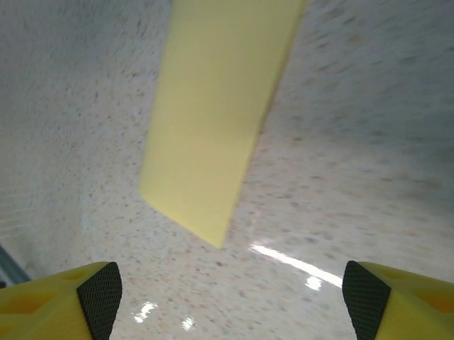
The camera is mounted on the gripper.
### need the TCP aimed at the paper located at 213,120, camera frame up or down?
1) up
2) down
1)

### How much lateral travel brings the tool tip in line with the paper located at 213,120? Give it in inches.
0.4 inches left

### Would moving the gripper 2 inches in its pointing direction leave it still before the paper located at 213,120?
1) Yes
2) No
1)

